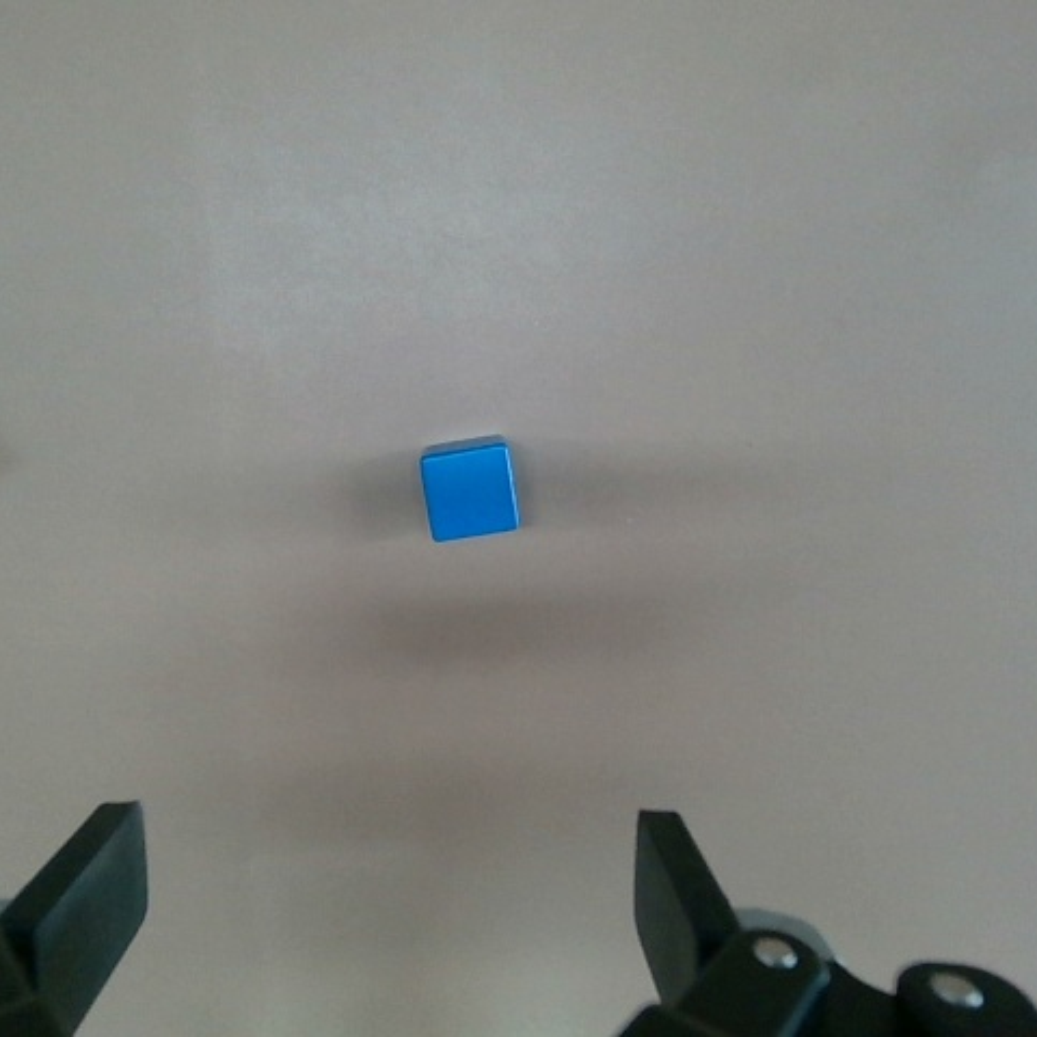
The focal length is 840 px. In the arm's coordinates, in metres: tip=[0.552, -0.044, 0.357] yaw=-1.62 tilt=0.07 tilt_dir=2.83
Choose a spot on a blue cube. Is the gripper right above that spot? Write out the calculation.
Blue cube: at (467, 489)
Going straight down, the gripper lands at: (438, 526)
Error right in the picture ≈ 0.017 m
Error up in the picture ≈ 0.021 m
Picture right, in the arm's axes = (cos(yaw), sin(yaw)) = (cos(-1.62), sin(-1.62)) = (-0.049, -0.999)
Picture up, in the arm's axes = (-sin(yaw), cos(yaw)) = (0.999, -0.049)
Move = error right × picture right + error up × picture up = 0.017 × (-0.049, -0.999) + 0.021 × (0.999, -0.049) = (0.020, -0.018) m
New position = tip + move = (0.552, -0.044) + (0.020, -0.018) = (0.572, -0.062) m
Distance to move = √(0.020² + (-0.018)²) = 0.027 m
Lined up (within 0.02 m)? 0.027 ≥ 0.02, so no
